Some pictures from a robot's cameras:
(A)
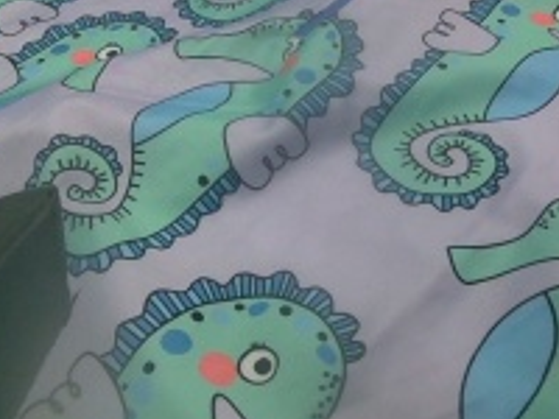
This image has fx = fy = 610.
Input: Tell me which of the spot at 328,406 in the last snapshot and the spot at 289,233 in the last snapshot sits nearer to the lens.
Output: the spot at 328,406 in the last snapshot
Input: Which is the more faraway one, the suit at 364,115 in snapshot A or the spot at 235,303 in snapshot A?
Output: the suit at 364,115 in snapshot A
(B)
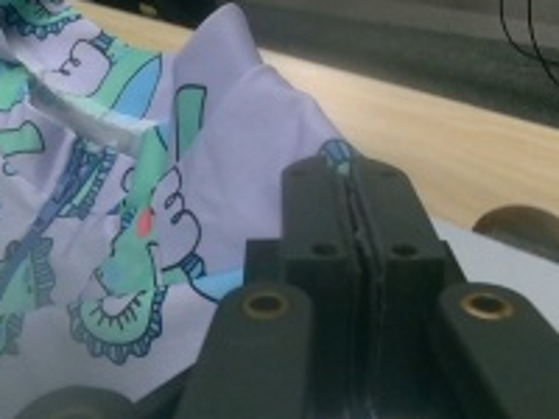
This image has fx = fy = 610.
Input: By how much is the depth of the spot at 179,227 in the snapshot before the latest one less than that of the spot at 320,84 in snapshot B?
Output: 236 millimetres
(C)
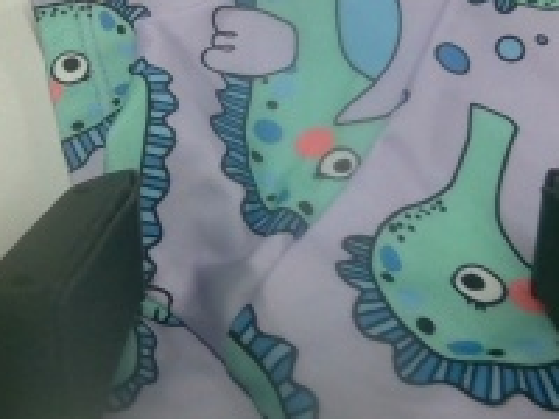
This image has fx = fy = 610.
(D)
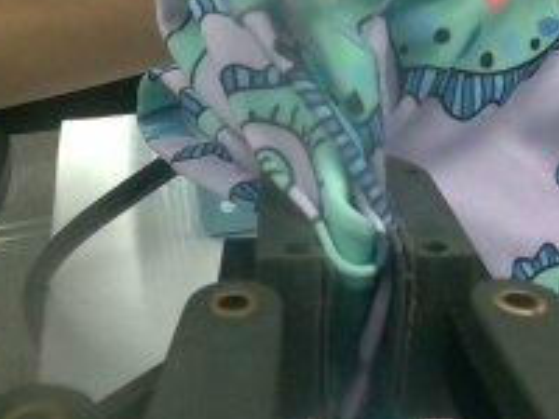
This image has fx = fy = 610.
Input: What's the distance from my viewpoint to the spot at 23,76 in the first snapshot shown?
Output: around 207 millimetres
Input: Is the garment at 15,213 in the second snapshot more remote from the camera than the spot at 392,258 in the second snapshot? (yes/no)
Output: yes
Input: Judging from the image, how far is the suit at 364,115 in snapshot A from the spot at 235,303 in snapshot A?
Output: around 68 millimetres
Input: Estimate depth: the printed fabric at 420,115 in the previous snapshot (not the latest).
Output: around 123 millimetres
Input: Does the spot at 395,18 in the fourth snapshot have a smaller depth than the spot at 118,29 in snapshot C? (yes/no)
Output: yes
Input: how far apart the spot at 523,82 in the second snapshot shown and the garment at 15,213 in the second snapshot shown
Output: around 1315 millimetres
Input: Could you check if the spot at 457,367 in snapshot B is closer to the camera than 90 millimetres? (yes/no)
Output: yes
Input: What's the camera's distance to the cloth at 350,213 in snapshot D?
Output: around 87 millimetres
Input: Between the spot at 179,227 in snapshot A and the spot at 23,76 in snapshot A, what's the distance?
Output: around 92 millimetres
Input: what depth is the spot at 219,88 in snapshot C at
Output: around 140 millimetres
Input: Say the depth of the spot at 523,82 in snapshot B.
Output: around 1319 millimetres
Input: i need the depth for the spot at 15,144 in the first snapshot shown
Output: around 169 millimetres
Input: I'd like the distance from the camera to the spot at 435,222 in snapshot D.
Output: around 87 millimetres
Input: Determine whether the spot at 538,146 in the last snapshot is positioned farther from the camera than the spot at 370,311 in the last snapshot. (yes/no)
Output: yes
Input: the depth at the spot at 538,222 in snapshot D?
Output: around 125 millimetres
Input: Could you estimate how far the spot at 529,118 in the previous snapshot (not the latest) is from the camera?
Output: around 121 millimetres
